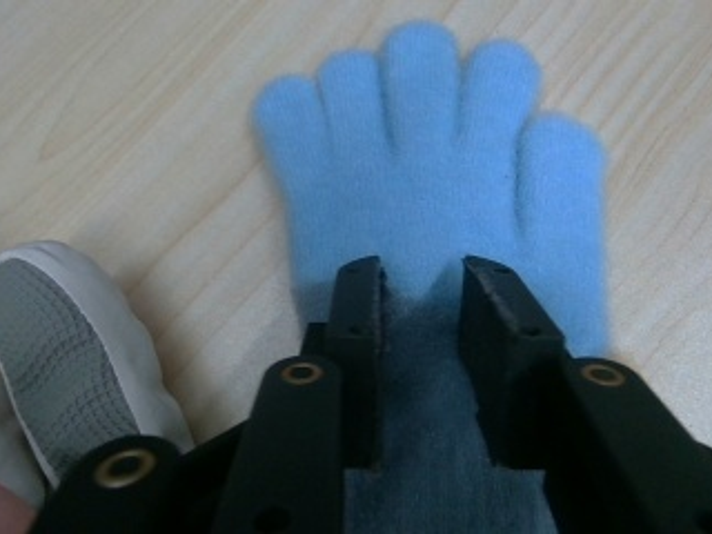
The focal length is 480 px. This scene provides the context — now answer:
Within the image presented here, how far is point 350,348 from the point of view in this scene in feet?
0.241

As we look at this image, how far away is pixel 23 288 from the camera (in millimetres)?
105

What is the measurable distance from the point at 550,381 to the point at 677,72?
0.108m

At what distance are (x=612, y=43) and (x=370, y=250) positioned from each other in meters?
0.095

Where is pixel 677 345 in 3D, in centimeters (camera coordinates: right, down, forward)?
(7.6, 1.9, 10.9)

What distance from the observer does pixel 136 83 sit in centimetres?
14.8

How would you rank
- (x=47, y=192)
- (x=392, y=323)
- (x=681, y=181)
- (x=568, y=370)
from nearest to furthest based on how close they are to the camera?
(x=568, y=370), (x=392, y=323), (x=681, y=181), (x=47, y=192)

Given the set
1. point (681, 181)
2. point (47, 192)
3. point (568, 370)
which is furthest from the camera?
point (47, 192)

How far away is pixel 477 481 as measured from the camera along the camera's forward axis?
0.287 ft

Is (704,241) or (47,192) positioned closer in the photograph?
(704,241)

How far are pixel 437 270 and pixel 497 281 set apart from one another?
1.7 centimetres

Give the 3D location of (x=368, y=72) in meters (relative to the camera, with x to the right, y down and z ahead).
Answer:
(0.004, -0.056, 0.138)

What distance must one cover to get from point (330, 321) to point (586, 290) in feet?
0.217

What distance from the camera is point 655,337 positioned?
11.0 cm

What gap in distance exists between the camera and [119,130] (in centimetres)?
14.4

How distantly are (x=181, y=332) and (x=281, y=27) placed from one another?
94mm

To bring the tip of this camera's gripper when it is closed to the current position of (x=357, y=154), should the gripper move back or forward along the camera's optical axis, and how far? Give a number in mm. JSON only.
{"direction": "forward", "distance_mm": 18}

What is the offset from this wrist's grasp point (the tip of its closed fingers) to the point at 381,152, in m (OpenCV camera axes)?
(-0.008, -0.039, 0.018)

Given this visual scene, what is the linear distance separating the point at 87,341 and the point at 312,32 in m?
0.105

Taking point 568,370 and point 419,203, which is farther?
point 419,203

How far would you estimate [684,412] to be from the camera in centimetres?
10.5

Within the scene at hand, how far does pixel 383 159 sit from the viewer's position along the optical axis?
13.0 centimetres

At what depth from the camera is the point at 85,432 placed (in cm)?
9.5

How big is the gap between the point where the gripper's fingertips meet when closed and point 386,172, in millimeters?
37

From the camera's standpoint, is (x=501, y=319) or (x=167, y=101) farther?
(x=167, y=101)

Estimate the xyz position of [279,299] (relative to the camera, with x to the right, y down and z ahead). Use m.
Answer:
(-0.019, 0.008, 0.124)

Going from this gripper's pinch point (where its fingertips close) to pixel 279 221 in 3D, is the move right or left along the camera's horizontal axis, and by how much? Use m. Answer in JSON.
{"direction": "left", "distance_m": 0.036}
